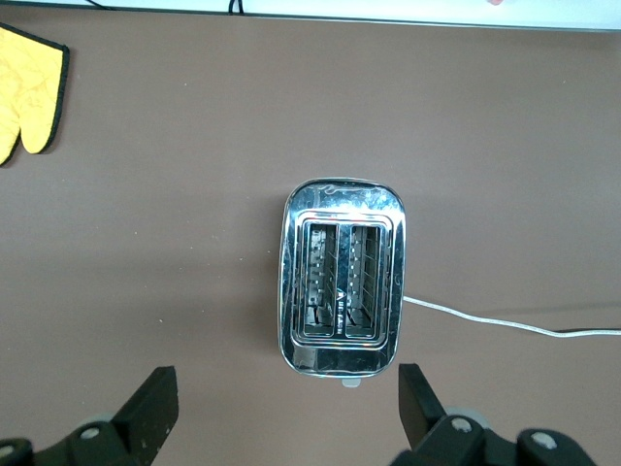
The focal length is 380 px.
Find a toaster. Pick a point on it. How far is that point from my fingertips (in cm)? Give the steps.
Where the fingertips would meet: at (288, 371), depth ≈ 16.4 cm
Toaster: at (343, 277), depth ≈ 46.8 cm
Ahead = object depth − fingertip depth = 46.8 − 16.4 = 30.4 cm
Right of the fingertips ≈ 4.9 cm
Down from the fingertips ≈ -0.7 cm
Distance = √(ahead² + right² + down²) = √(30.4² + 4.9² + (-0.7)²) = 30.8 cm
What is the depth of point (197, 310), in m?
0.639
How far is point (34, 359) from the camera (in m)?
0.633
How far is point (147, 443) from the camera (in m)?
0.122
